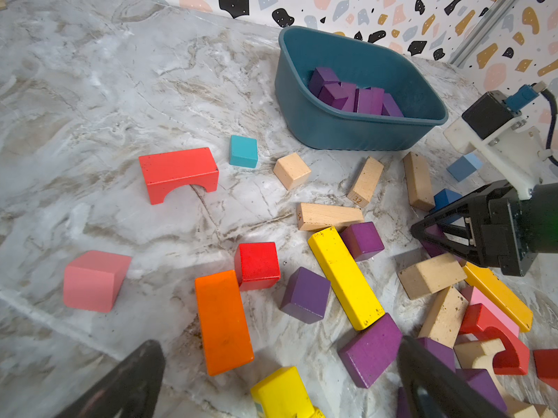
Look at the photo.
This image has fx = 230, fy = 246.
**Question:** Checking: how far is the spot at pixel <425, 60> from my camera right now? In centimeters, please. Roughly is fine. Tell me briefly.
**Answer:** 64 centimeters or so.

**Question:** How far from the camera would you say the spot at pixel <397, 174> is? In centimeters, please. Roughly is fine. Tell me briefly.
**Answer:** Around 33 centimeters.

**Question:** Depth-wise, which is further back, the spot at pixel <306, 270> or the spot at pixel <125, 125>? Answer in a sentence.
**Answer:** The spot at pixel <125, 125> is deeper.

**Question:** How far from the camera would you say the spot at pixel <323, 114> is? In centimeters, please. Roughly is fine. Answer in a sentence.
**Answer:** It's about 26 centimeters away.

